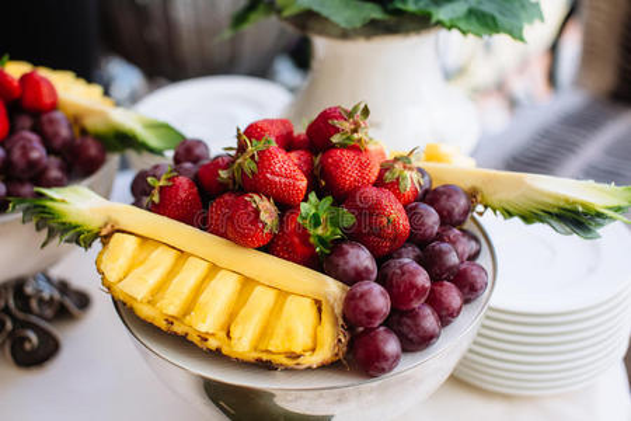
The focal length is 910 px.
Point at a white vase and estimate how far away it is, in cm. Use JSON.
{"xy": [389, 90], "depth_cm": 91.1}
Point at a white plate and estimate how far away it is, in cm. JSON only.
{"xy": [212, 108], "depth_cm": 111.5}
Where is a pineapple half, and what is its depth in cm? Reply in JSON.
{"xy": [201, 282], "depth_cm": 56.5}
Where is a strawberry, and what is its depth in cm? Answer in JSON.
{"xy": [310, 230], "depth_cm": 55.1}
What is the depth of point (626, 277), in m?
0.716
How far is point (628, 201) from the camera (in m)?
0.588
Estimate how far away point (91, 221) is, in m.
0.603
